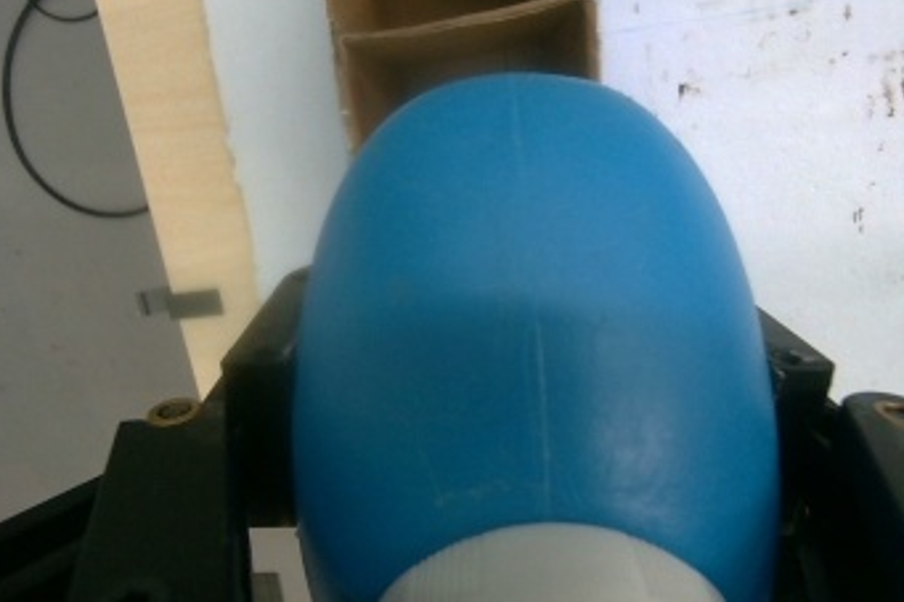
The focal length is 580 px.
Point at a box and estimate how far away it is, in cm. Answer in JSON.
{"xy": [433, 25], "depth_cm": 21.5}
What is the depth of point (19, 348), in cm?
120.4
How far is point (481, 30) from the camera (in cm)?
22.9
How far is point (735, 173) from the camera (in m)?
0.376
